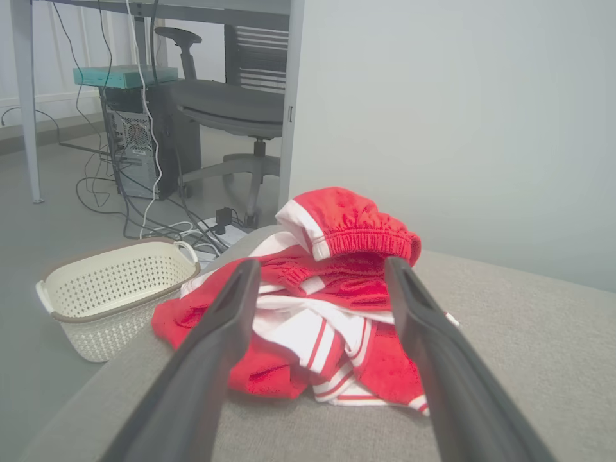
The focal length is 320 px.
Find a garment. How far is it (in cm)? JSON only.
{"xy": [327, 301], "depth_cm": 25.1}
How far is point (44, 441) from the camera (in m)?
0.210
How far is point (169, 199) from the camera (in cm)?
138.4
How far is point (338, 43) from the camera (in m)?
0.594
